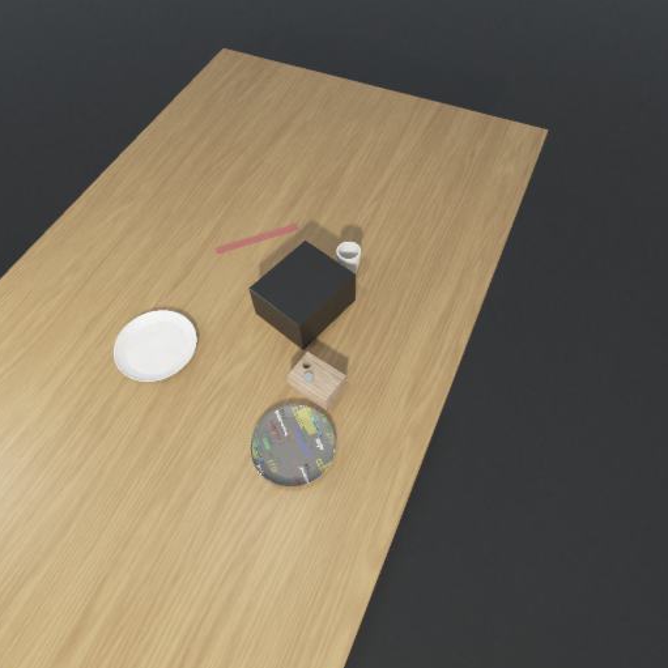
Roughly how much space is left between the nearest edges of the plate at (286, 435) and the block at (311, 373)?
14 millimeters

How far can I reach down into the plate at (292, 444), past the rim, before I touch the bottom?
11 millimeters

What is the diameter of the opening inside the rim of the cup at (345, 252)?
41 millimeters

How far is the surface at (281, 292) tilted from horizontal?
0°

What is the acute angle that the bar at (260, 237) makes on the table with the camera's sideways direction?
21°

